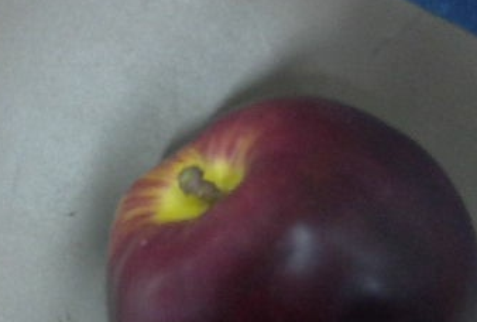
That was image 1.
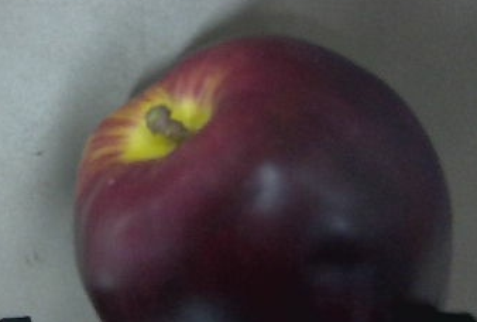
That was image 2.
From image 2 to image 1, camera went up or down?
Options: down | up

up

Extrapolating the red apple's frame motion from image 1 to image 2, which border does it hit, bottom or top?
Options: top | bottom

top

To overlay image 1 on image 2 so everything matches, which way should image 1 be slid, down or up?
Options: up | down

up

